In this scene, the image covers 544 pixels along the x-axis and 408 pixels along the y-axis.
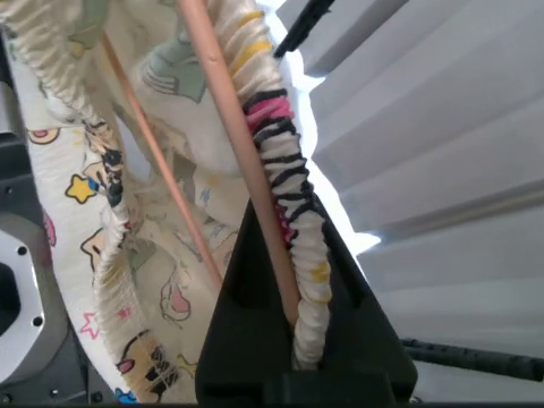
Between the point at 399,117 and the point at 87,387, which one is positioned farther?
the point at 399,117

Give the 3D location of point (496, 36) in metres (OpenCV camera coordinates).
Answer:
(0.464, -0.346, 0.778)

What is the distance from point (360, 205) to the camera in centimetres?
121.8

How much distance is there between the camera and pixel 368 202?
1.185m

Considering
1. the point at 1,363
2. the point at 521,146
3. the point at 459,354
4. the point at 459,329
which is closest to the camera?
the point at 1,363

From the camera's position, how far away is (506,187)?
83.5cm

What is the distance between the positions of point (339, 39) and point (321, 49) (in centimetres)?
8.4

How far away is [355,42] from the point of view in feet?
3.800

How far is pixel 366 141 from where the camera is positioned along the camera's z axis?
111.1cm

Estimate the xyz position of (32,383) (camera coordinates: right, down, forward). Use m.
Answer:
(-0.199, 0.150, 0.290)

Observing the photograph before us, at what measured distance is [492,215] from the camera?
876mm

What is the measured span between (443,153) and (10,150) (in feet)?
2.990

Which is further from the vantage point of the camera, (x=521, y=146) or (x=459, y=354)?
(x=521, y=146)

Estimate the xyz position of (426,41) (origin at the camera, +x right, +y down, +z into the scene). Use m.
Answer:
(0.382, -0.404, 0.926)

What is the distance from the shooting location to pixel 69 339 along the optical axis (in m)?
0.303

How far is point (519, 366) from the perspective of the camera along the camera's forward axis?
20.77 inches

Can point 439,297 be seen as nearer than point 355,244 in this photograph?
Yes

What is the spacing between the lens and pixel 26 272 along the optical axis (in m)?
0.288

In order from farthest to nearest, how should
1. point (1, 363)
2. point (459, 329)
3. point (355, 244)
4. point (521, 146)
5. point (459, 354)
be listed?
point (355, 244) > point (459, 329) > point (521, 146) > point (459, 354) > point (1, 363)

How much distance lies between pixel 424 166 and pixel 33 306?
94.0cm

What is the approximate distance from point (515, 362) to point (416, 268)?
0.543 metres

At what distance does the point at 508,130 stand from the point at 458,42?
231mm

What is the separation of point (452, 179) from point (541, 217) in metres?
0.204
